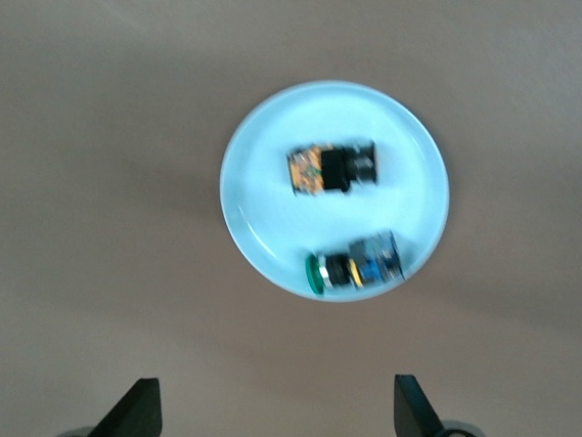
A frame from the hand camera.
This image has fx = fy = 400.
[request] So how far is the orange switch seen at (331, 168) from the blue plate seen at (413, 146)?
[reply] 0.070 metres
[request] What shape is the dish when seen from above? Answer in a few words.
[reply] Round, like a circle
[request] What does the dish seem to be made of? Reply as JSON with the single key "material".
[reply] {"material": "plastic"}
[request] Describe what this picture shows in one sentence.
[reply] Two small switch-like parts with black sections, one of them with a green end, lie on a light blue plate on a plain greyish-brown surface, with two dark gripper fingers at the bottom edge.
